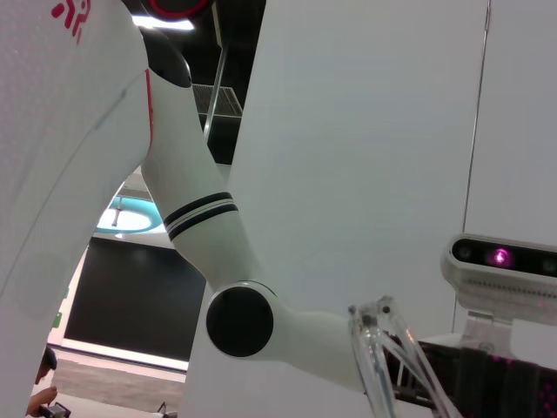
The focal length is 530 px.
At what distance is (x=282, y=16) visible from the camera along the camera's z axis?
0.983 metres

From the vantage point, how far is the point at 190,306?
4.795 m

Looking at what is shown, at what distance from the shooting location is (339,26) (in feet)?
3.124

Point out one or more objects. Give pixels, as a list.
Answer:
- glasses (380,355)

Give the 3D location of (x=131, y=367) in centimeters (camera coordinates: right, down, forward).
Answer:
(-129.1, 132.7, 449.9)

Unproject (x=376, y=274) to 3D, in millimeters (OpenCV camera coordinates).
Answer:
(143, 99, 820)

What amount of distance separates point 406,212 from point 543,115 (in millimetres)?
263

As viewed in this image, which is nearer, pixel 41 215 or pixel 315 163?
pixel 41 215

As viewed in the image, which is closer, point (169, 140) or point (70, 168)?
point (70, 168)

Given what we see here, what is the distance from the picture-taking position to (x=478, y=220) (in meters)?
0.817

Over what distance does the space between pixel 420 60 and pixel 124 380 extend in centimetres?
400.8

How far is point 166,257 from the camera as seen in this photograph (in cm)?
504.8

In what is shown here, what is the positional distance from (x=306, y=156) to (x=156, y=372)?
3.953m

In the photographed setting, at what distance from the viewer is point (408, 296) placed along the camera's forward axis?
0.804m

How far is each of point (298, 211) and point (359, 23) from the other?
36.1 cm

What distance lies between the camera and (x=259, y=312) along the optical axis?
42.9 cm

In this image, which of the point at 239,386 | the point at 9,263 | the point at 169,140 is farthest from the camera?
the point at 239,386

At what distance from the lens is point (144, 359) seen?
4.553 metres
